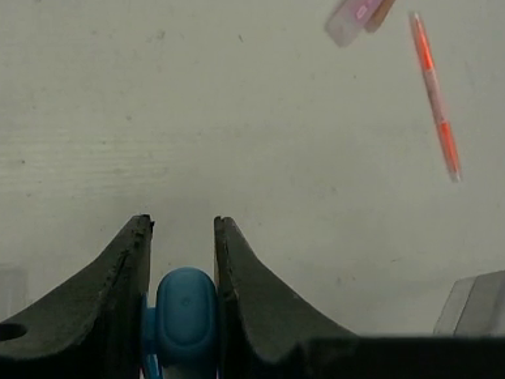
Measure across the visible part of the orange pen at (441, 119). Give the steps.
Actual size ≈ 15.0 cm
Opposite edges: (414, 14), (457, 181)
Apparent size = √((457 - 414)² + (181 - 14)²) = 172 px
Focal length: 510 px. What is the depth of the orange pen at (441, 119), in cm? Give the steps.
Distance from the camera = focal length × actual size / apparent size = 510 × 15.0 / 172 = 44.5 cm
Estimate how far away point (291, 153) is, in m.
0.356
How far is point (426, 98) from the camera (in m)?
0.441
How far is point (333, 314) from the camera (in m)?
0.357
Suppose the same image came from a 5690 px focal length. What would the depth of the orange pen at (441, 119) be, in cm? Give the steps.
Distance from the camera = focal length × actual size / apparent size = 5690 × 15.0 / 172 = 496.2 cm
